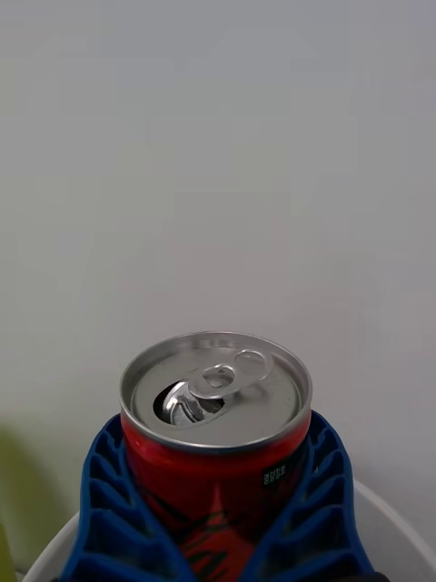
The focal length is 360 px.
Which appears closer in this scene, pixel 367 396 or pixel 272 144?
pixel 272 144

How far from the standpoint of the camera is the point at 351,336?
196mm

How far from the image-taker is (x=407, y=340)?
0.618 feet

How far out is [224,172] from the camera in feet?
0.60

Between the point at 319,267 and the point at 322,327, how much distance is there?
3.5 centimetres

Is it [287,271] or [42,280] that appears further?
[42,280]

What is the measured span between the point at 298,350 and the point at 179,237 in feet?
0.31

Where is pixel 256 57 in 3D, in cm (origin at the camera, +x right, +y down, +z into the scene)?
(1.8, -10.7, 16.1)

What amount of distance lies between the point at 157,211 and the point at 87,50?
3.42 inches

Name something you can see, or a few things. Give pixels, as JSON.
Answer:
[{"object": "red can", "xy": [217, 427]}]

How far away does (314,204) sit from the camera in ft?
0.58

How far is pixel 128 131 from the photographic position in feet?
0.62

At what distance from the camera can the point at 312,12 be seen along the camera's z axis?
0.15 m

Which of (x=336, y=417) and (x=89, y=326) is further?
(x=89, y=326)

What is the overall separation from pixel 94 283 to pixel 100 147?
0.275 ft

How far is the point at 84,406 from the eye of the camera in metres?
0.28

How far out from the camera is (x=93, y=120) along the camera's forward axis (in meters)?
0.19

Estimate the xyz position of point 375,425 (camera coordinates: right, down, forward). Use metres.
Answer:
(0.095, 0.080, 0.212)
